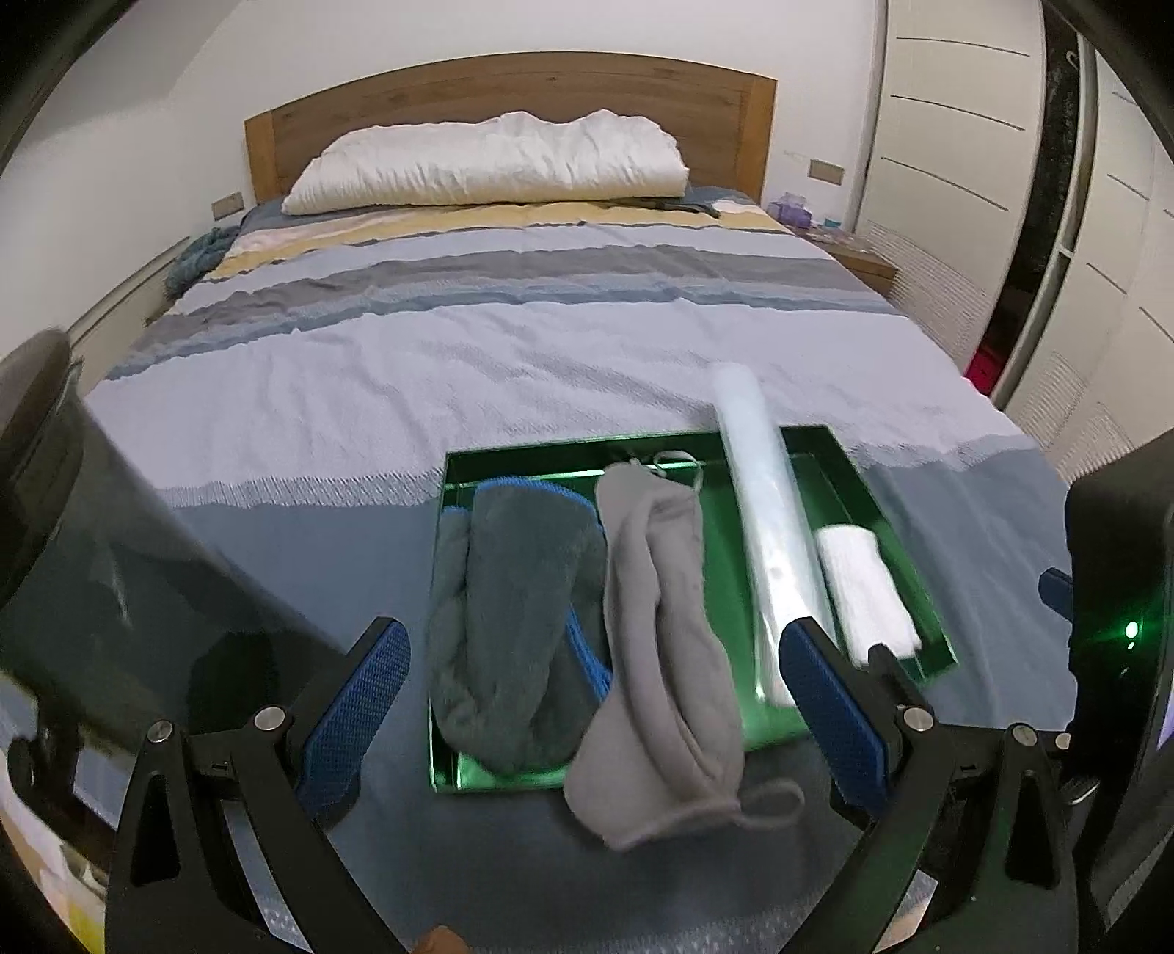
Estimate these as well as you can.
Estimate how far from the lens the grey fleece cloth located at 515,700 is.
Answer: From where the picture was taken, the grey fleece cloth located at 515,700 is about 7.6in away.
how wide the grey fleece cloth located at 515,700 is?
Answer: The physical width of the grey fleece cloth located at 515,700 comes out to 3.4in.
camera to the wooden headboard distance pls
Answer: The wooden headboard has a depth from the camera of 42.1in.
